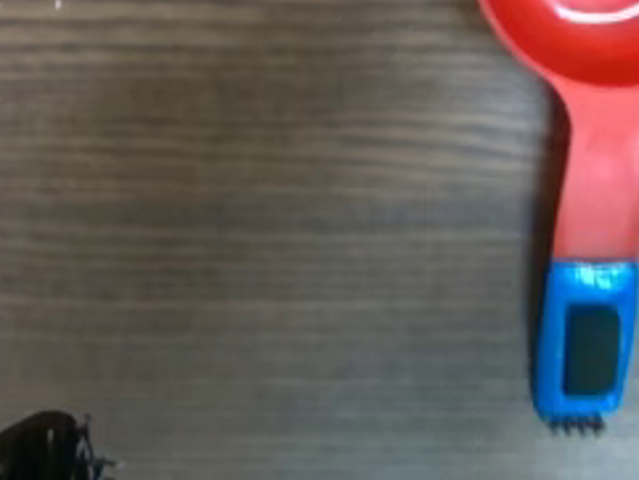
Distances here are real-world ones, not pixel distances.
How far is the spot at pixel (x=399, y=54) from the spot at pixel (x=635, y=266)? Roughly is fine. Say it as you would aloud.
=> Three inches.
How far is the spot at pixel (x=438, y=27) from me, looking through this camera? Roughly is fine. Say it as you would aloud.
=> Eight inches.
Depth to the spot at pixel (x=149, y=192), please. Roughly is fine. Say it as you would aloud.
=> Nine inches.
